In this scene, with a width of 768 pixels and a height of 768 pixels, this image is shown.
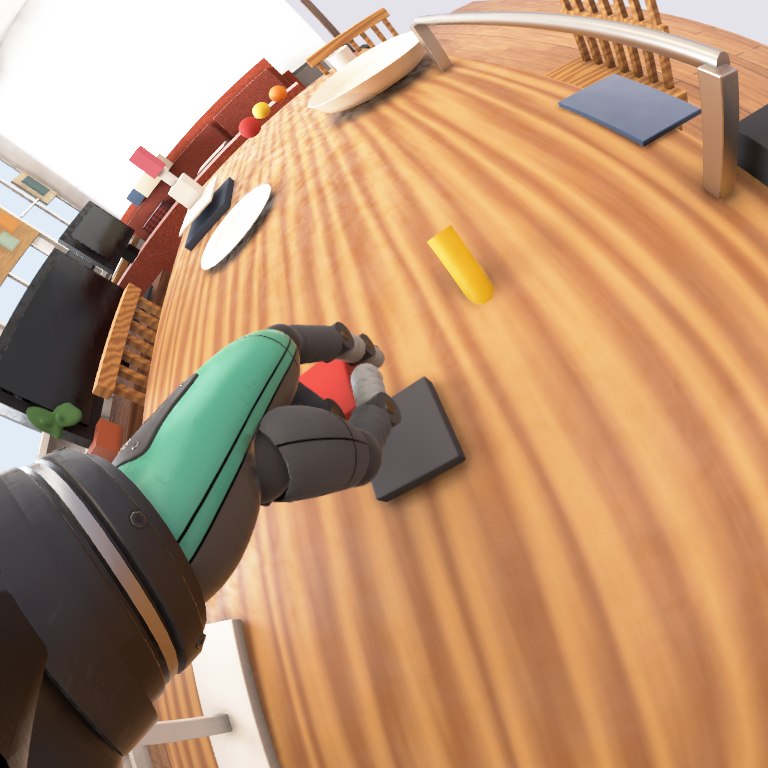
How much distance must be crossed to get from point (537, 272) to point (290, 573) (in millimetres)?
373

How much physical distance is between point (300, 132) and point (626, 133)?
94.7 cm

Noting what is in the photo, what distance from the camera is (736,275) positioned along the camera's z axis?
0.629 feet

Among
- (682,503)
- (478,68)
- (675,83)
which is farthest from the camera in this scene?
(675,83)

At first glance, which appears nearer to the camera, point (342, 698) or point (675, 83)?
point (342, 698)

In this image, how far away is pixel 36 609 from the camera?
27 mm

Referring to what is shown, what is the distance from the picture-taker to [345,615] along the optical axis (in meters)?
0.281

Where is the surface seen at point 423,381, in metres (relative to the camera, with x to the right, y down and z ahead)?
(0.033, -0.002, 0.312)

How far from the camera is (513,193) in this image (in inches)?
14.00

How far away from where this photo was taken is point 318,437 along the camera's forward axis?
10.3 centimetres

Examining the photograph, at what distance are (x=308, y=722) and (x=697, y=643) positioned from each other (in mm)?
337

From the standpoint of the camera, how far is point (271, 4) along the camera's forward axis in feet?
8.107

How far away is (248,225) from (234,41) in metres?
4.352

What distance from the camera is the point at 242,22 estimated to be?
2555mm

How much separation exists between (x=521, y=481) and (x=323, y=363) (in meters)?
0.162

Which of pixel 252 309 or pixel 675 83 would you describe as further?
pixel 675 83

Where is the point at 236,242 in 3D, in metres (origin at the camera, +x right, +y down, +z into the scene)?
(-0.322, -0.309, 0.726)

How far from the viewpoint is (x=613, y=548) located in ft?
0.633

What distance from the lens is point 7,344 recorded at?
46.72 inches

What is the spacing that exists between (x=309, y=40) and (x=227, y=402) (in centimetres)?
505.2

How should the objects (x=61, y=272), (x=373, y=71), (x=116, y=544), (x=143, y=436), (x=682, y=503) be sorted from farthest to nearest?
1. (x=61, y=272)
2. (x=373, y=71)
3. (x=682, y=503)
4. (x=143, y=436)
5. (x=116, y=544)

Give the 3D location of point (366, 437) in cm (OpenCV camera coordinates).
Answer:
(-0.6, 2.0, 13.5)

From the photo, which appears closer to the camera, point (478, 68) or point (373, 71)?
point (478, 68)
